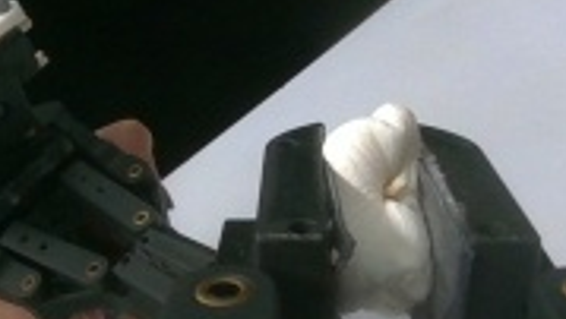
* **estimated depth of the point at (x=463, y=307):** 80 mm
* **nearest pick (the point at (x=491, y=235), the point at (x=169, y=71)):** the point at (x=491, y=235)
* **the point at (x=30, y=238) z distance from camera:** 224 mm
* **nearest pick (the point at (x=279, y=55), the point at (x=289, y=285)):** the point at (x=289, y=285)
* **depth to the point at (x=324, y=282):** 80 mm
